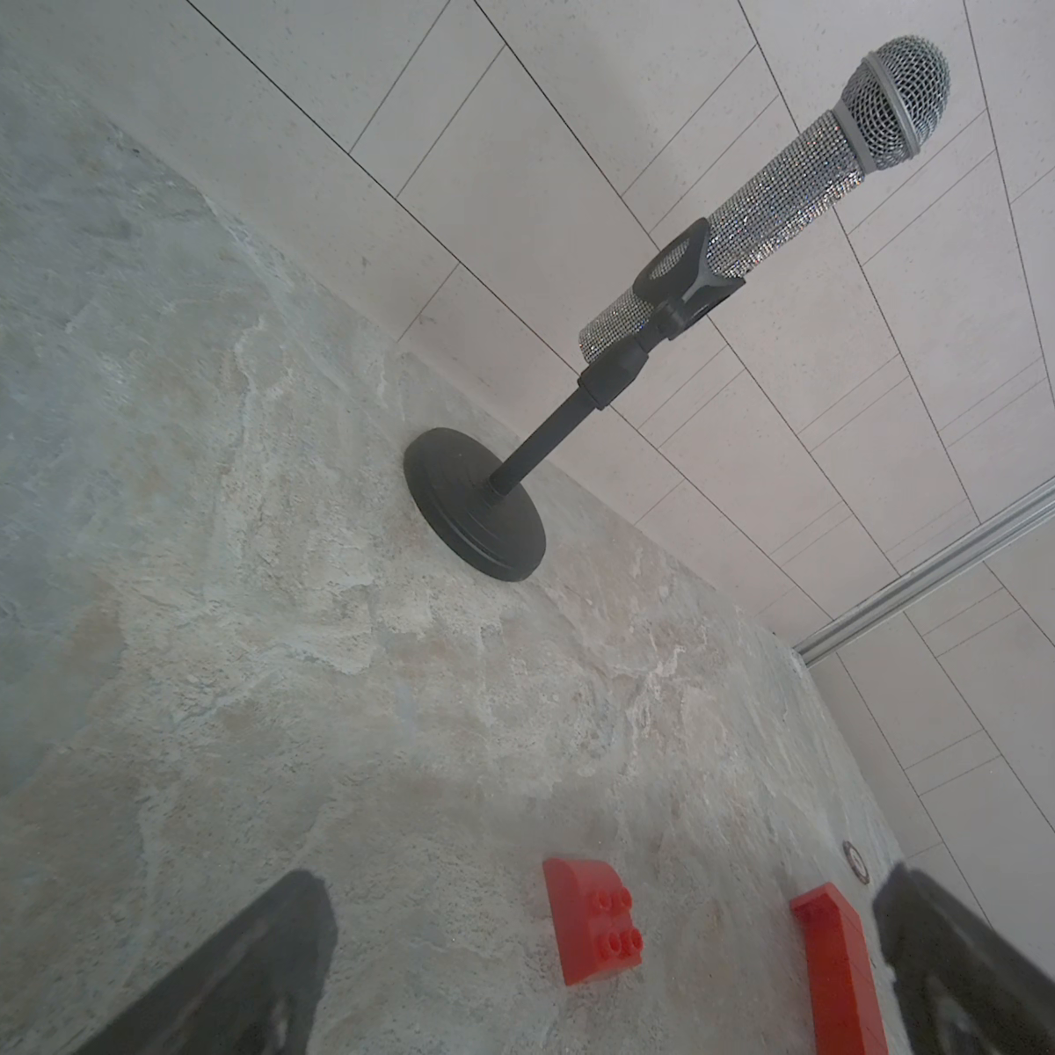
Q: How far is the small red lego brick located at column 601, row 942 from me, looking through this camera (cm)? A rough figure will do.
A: around 23 centimetres
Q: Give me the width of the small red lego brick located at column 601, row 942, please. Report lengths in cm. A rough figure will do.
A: around 3 centimetres
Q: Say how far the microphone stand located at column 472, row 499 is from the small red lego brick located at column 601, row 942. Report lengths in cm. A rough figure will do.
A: around 23 centimetres
